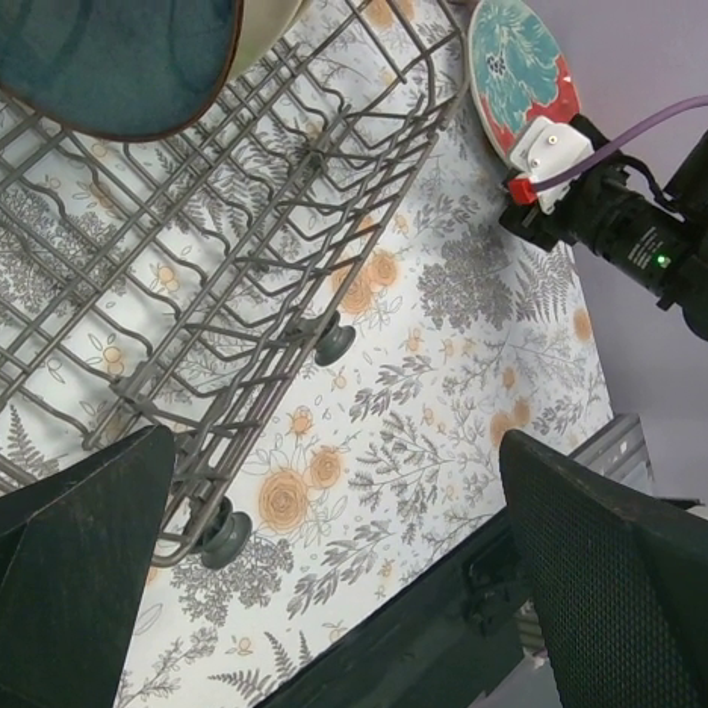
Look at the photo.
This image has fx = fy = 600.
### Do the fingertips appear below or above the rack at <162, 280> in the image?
In the image, the fingertips are below the rack at <162, 280>.

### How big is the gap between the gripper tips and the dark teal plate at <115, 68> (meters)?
Around 0.21 meters, I'd say.

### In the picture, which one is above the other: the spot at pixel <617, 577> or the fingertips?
In the picture, the fingertips are above the spot at pixel <617, 577>.

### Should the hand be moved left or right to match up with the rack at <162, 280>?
Should be left.

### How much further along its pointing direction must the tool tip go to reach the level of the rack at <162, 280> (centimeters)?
19 centimeters more.

